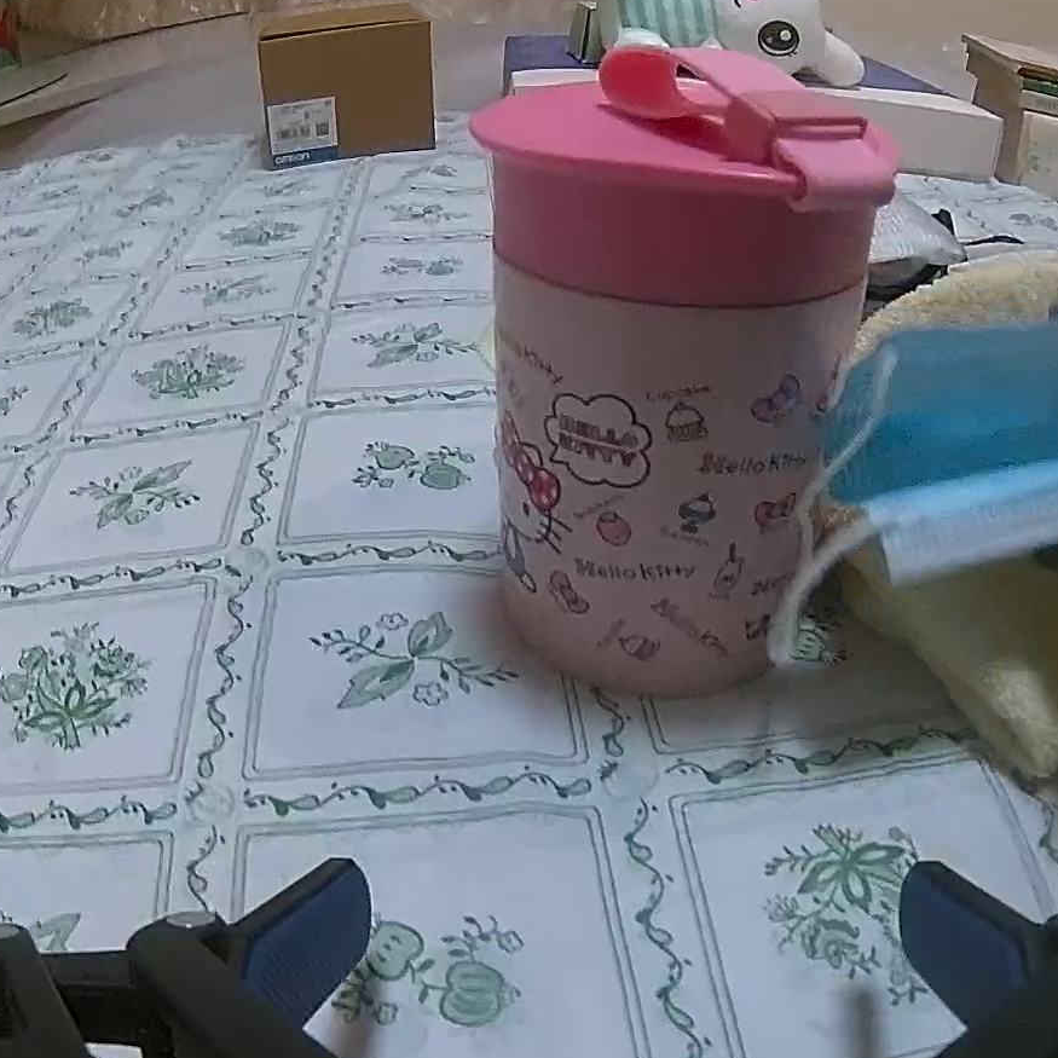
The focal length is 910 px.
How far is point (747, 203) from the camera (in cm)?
14.0
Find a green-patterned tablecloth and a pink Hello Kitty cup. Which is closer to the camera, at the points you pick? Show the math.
Green-patterned tablecloth: pixel (55, 562), depth ~ 24.2 cm
Pink Hello Kitty cup: pixel (680, 395), depth ~ 17.0 cm
Comparison: 17.0 < 24.2
Closer: pink Hello Kitty cup
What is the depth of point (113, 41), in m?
1.444
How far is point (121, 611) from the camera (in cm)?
23.0
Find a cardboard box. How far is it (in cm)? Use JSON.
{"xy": [346, 91], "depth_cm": 50.7}
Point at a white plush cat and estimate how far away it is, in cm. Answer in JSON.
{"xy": [745, 3], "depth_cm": 48.1}
